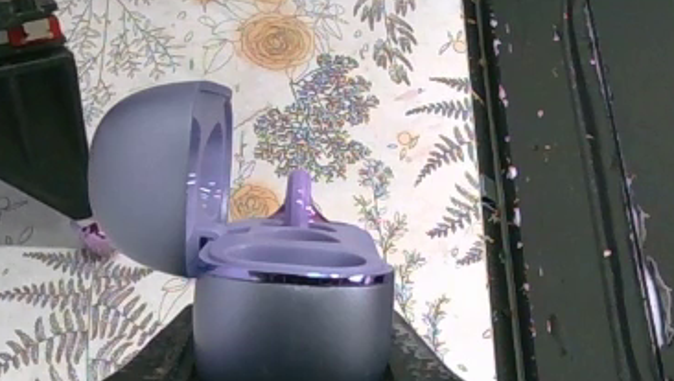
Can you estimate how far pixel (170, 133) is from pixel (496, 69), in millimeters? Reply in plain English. 370 millimeters or so.
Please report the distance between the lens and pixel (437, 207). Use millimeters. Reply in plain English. That's 400 millimeters.
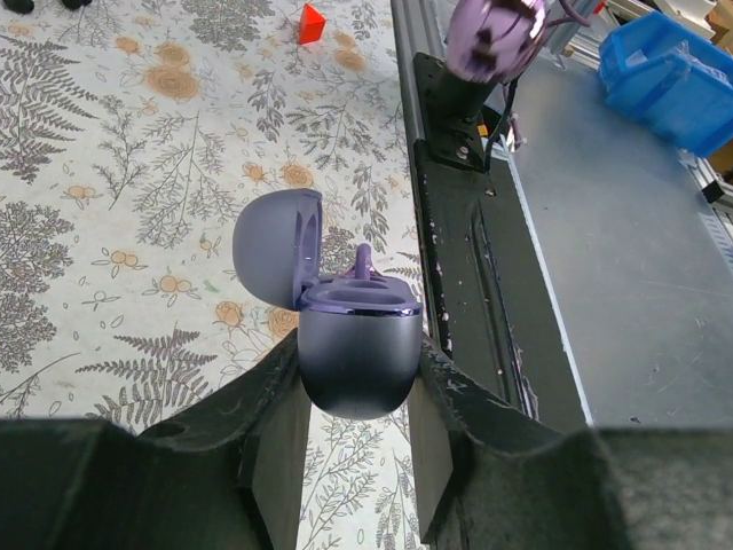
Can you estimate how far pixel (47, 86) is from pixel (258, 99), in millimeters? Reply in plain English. 172 millimeters or so.
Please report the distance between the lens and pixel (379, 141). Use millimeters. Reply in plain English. That's 507 millimeters.
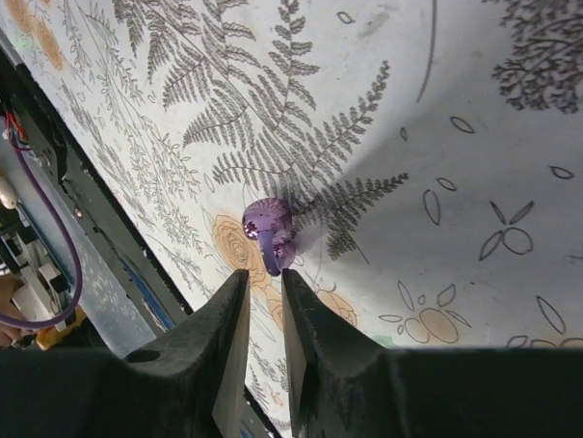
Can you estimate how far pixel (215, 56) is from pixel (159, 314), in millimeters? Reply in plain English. 267 millimeters or so.
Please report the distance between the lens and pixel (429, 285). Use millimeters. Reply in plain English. That's 123 millimeters.
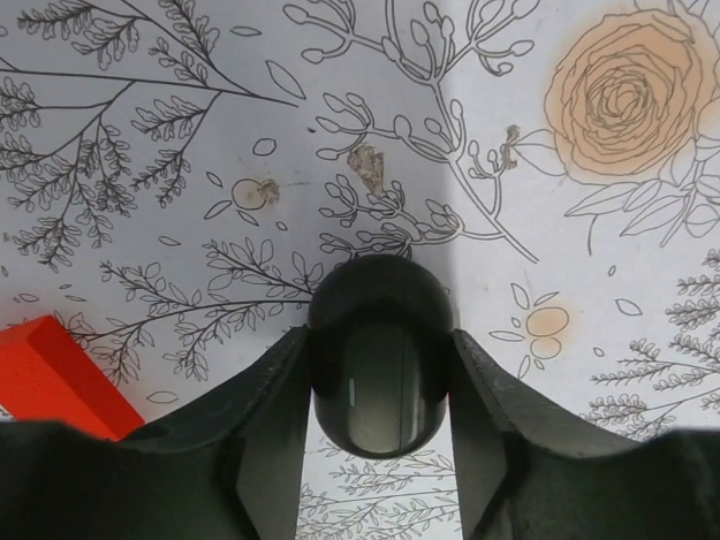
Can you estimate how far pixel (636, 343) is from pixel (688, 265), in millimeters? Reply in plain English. 29 millimeters or so.
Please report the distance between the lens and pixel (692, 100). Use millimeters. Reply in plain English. That's 113 millimeters.
